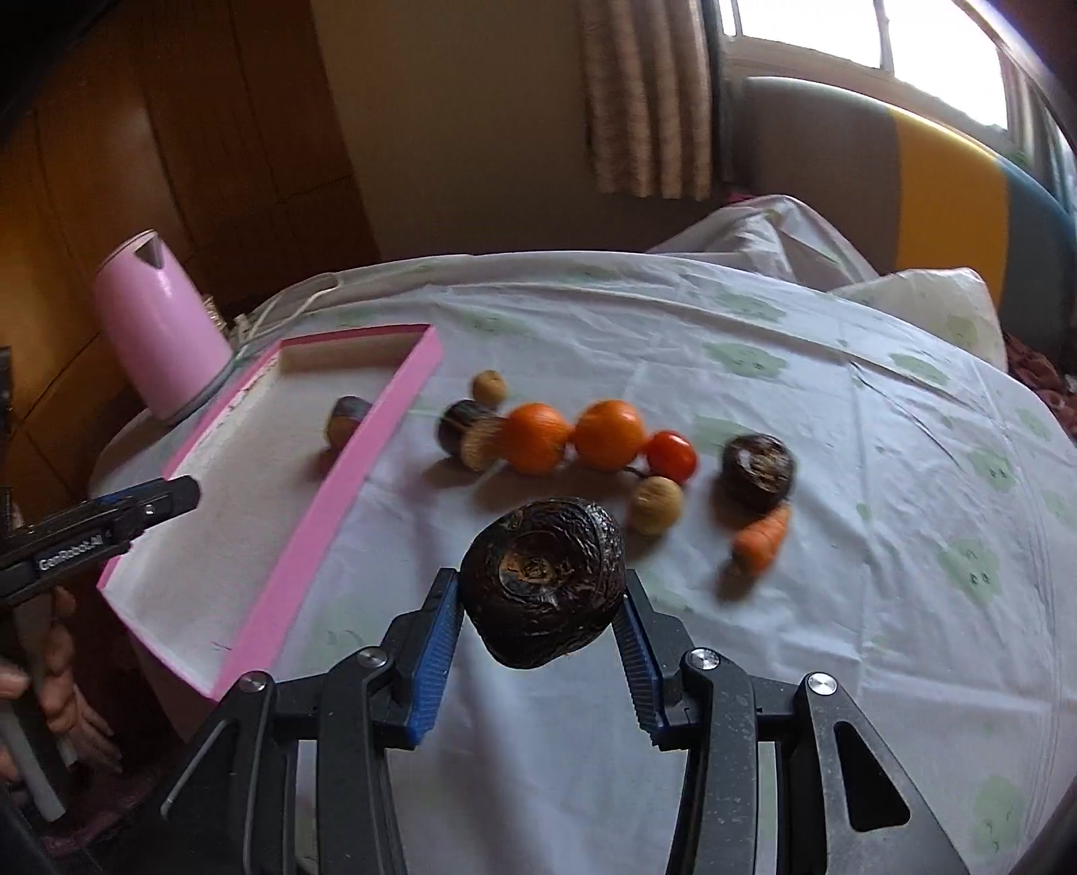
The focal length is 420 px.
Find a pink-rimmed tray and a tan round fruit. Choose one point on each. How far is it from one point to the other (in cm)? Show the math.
Pink-rimmed tray: pixel (211, 587), depth ≈ 19.2 cm
Tan round fruit: pixel (656, 503), depth ≈ 18.2 cm
Gap across the image ≈ 26.4 cm
Depth gap = 19.2 − 18.2 = 1.0 cm
Total distance = √(gap across the image² + depth gap²) = √(26.4² + 1.0²) = 26.4 cm
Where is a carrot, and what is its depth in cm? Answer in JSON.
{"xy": [757, 545], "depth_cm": 16.0}
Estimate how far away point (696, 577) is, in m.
0.174
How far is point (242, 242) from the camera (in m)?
0.971
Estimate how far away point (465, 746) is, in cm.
13.3
